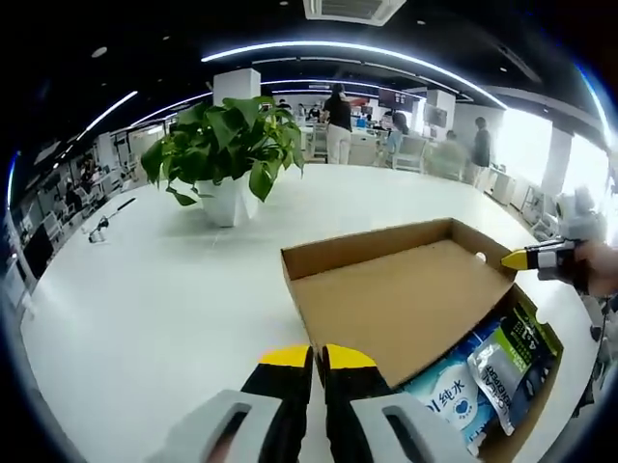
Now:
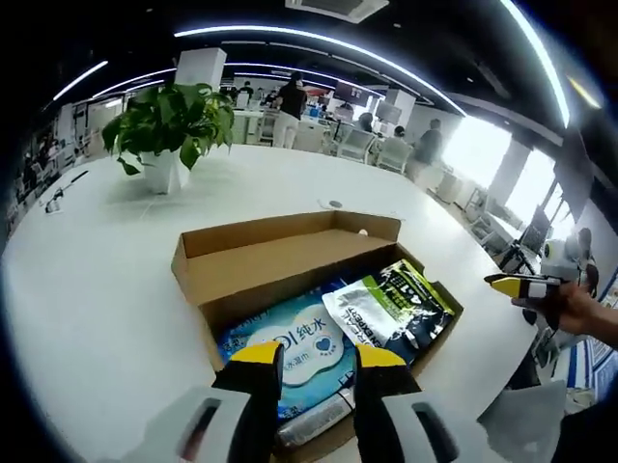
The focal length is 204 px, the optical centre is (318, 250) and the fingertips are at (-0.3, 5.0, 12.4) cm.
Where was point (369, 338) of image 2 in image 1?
[501, 395]
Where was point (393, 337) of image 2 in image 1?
[518, 388]
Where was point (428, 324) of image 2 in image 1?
[540, 369]
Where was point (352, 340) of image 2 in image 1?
[490, 401]
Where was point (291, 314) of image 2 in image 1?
[432, 380]
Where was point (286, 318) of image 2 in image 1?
[428, 385]
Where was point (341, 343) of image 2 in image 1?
[476, 402]
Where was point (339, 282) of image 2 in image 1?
[474, 338]
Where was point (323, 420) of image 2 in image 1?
out of view
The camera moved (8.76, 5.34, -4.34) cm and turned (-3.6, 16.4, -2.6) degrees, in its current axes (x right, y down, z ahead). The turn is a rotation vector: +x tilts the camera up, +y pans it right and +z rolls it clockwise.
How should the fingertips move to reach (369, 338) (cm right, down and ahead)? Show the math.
Match in image 1: (501, 395)
Lens distortion: too large to triangulate
Estimated depth ≈ 19.5 cm
Right of the camera ≈ 5.4 cm
Down from the camera ≈ 9.2 cm
From the fingertips = (right, down, depth) − fingertips = (5.4, 9.2, 19.5) − (-0.3, 5.0, 12.4) = (5.7, 4.2, 7.1) cm
Is that point where the fingertips would close? no
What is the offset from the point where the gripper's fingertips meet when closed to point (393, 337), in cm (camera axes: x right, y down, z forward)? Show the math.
Match in image 1: (518, 388)
Lens distortion: too large to triangulate
Estimated depth ≈ 19.7 cm
Right of the camera ≈ 8.2 cm
Down from the camera ≈ 9.4 cm
From the fingertips = (right, down, depth) − fingertips = (8.2, 9.4, 19.7) − (-0.3, 5.0, 12.4) = (8.5, 4.4, 7.3) cm
Is that point where the fingertips would close? no
